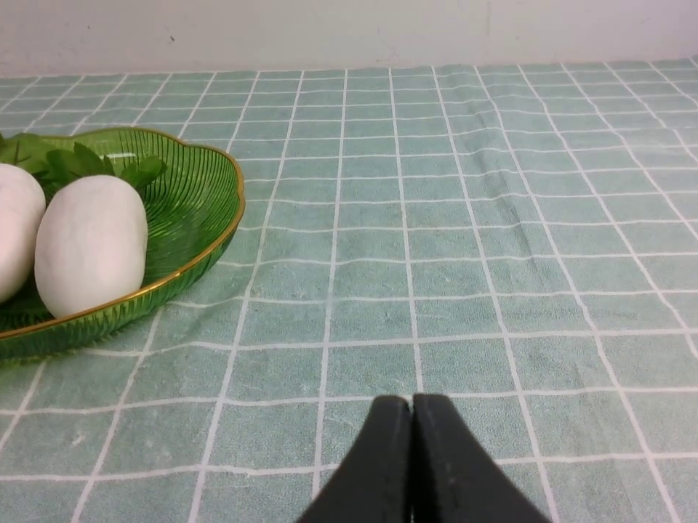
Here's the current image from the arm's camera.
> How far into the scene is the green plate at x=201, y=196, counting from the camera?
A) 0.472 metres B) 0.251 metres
A)
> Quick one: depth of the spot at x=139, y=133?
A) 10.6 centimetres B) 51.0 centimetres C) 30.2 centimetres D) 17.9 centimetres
B)
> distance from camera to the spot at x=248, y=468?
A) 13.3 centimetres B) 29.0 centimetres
B)
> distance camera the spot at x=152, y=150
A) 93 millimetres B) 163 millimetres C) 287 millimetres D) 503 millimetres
D)
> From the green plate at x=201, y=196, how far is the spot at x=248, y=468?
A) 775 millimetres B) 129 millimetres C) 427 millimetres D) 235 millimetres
D)
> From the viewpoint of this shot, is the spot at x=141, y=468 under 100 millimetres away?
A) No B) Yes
A)
